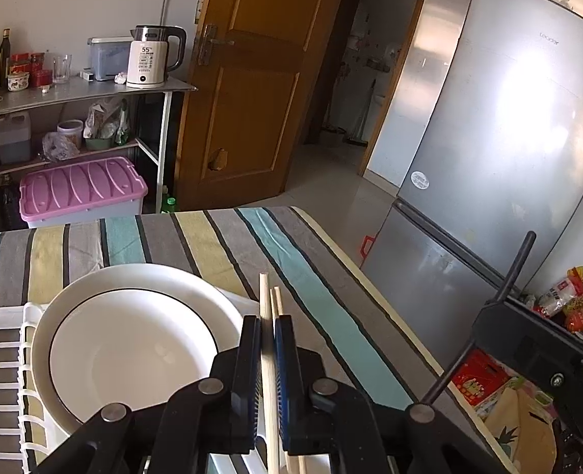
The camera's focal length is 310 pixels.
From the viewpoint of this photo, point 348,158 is 323.6 cm away.
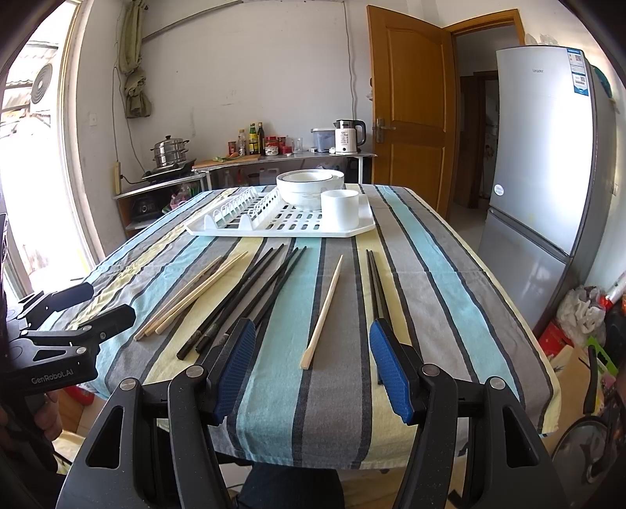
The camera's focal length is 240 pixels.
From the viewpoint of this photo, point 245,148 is 169.0 cm away.
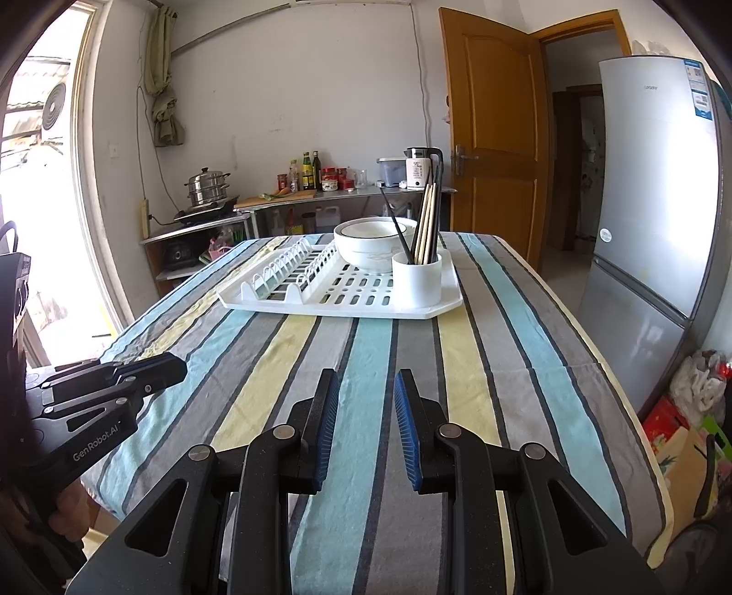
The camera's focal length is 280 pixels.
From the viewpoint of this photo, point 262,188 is 169.4 cm away.
